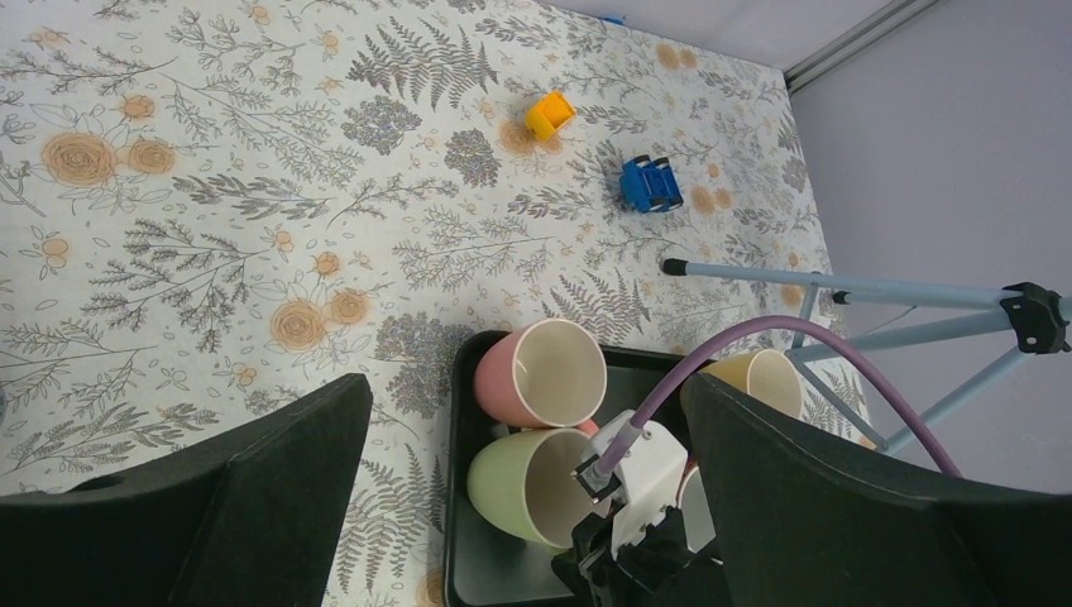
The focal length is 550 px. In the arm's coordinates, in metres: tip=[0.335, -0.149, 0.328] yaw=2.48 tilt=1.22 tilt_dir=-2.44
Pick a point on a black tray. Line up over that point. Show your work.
Black tray: pixel (497, 568)
Where the gripper would land: (329, 436)
Offset right in the picture ~ 0.144 m
Offset up in the picture ~ -0.103 m
Picture right, in the arm's axes = (cos(yaw), sin(yaw)) = (cos(2.48), sin(2.48)) = (-0.789, 0.614)
Picture up, in the arm's axes = (-sin(yaw), cos(yaw)) = (-0.614, -0.789)
Move = offset right * picture right + offset up * picture up = 0.144 * (-0.789, 0.614) + (-0.103) * (-0.614, -0.789) = (-0.050, 0.170) m
New position = tip + move = (0.335, -0.149) + (-0.050, 0.170) = (0.285, 0.021) m
Distance to move = sqrt((-0.050)**2 + 0.170**2) = 0.177 m
Lined up to begin with (within 0.02 m)? 0.177 >= 0.02, so no
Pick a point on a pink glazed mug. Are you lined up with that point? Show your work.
Pink glazed mug: pixel (541, 369)
Where the gripper would land: (329, 436)
Offset right in the picture ~ 0.160 m
Offset up in the picture ~ 0.058 m
Picture right, in the arm's axes = (cos(yaw), sin(yaw)) = (cos(2.48), sin(2.48)) = (-0.789, 0.614)
Picture up, in the arm's axes = (-sin(yaw), cos(yaw)) = (-0.614, -0.789)
Move = offset right * picture right + offset up * picture up = 0.160 * (-0.789, 0.614) + 0.058 * (-0.614, -0.789) = (-0.162, 0.052) m
New position = tip + move = (0.335, -0.149) + (-0.162, 0.052) = (0.173, -0.097) m
Distance to move = sqrt((-0.162)**2 + 0.052**2) = 0.170 m
Lined up (within 0.02 m)? 0.170 >= 0.02, so no
